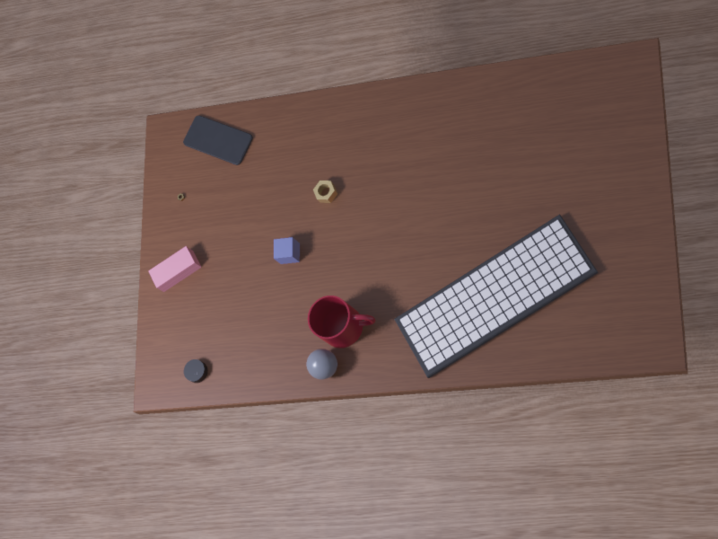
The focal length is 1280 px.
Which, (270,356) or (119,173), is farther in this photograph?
(119,173)

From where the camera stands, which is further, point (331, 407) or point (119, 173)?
point (119, 173)

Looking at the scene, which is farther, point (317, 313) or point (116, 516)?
point (116, 516)

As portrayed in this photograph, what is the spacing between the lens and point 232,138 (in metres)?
2.60

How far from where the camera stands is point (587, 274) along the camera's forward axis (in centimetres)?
227.6

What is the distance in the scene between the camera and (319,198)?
2481 millimetres

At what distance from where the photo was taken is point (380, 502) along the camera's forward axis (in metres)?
3.26

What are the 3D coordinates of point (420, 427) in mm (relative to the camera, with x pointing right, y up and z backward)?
(157, -402, -3283)

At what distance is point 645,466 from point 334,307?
3.491 feet

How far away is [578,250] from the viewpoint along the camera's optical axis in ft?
7.53

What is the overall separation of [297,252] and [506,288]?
0.42 meters

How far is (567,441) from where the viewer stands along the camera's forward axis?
3154mm

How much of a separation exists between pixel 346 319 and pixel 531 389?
0.95 m

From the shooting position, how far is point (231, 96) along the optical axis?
3745mm

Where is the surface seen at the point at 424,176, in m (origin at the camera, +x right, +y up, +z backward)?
(0.126, 0.177, -2.446)

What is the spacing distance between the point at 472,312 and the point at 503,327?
65 millimetres

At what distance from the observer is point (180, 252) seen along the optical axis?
2.53 metres
